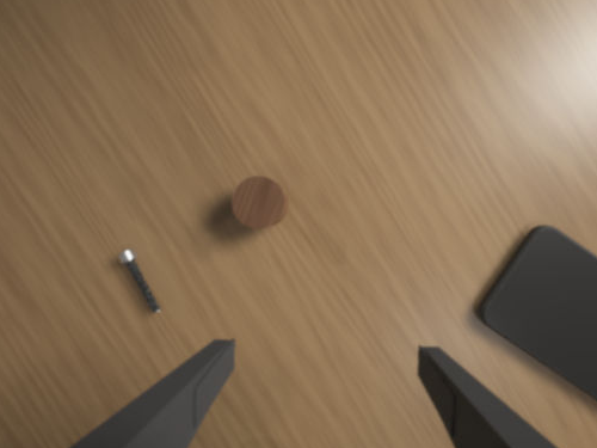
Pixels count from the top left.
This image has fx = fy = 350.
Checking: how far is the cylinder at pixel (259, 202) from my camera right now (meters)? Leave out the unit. 0.191
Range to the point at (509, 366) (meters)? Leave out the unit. 0.204
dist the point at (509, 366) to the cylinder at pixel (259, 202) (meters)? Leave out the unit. 0.178
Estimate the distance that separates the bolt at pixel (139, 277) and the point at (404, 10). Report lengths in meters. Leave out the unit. 0.219
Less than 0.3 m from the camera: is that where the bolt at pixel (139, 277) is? yes
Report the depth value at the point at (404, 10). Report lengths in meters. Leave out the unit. 0.201
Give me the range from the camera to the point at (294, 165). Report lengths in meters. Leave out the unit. 0.210
